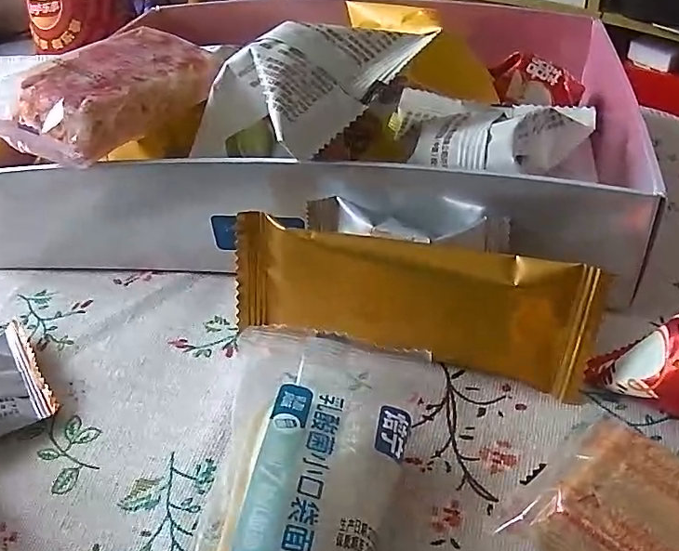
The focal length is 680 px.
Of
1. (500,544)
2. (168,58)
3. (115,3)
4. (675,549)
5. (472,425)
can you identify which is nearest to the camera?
(675,549)

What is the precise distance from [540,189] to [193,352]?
0.382 feet

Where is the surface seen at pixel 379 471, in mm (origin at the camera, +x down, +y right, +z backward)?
(44, 9, -152)

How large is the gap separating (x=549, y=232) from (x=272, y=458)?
0.111 m

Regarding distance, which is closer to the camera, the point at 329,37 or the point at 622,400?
the point at 622,400

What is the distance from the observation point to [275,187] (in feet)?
0.698

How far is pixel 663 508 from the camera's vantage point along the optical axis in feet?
0.451

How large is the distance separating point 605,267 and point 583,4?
863 mm

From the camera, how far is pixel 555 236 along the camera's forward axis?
0.204 meters

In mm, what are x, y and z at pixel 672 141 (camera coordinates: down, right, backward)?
(-77, 167, -325)

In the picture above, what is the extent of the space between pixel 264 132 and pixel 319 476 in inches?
5.15

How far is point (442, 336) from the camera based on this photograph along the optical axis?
19.4cm

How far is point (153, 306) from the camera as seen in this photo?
9.23 inches

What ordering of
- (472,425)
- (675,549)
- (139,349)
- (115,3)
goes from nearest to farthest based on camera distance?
(675,549) < (472,425) < (139,349) < (115,3)

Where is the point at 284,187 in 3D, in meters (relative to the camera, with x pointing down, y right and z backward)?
(-0.028, -0.017, -0.212)

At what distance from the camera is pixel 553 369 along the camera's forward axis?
7.45 inches

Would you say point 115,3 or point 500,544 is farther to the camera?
point 115,3

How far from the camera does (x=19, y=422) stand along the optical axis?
190 mm

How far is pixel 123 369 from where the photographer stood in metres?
0.211

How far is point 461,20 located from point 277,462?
28.5 centimetres

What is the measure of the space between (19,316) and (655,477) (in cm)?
21.6

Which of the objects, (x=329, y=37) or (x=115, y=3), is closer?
(x=329, y=37)

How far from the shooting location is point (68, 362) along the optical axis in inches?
8.48
